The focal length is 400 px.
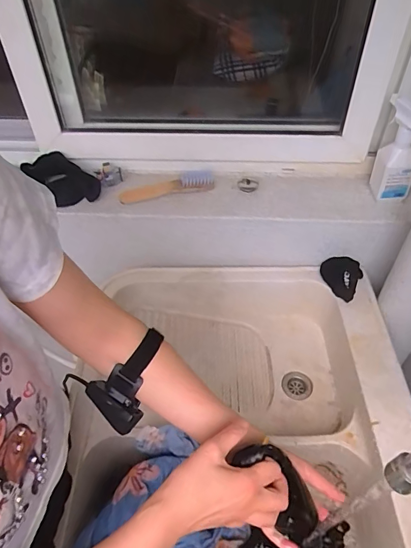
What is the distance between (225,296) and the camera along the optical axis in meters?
0.902

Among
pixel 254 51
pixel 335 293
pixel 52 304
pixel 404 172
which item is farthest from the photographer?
pixel 254 51

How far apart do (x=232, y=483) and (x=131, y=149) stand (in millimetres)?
689

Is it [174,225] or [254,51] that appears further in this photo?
[254,51]

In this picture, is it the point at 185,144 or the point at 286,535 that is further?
the point at 185,144

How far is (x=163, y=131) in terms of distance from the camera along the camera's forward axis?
81.9cm

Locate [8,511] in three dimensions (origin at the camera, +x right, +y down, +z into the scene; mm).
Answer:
(-155, 187, 314)

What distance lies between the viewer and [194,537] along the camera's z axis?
21.50 inches

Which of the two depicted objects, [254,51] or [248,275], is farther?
[254,51]

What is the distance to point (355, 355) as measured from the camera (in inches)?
30.04

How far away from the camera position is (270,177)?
88.2 cm

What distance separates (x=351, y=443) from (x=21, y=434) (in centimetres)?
57.3

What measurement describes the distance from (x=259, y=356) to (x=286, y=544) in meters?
0.432

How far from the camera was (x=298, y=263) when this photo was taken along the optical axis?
88.4 centimetres

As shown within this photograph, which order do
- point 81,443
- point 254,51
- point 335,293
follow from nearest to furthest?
point 81,443 → point 335,293 → point 254,51

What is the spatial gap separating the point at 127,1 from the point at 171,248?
1339mm

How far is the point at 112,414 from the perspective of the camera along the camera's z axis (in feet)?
1.497

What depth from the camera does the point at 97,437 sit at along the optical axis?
66.3cm

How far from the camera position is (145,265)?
0.892 meters

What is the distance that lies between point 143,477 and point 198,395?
25.6 centimetres

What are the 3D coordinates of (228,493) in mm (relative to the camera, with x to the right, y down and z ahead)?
(22, 206, 372)

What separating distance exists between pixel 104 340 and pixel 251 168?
1.916ft

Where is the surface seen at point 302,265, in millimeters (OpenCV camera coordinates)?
(216, -19, 887)
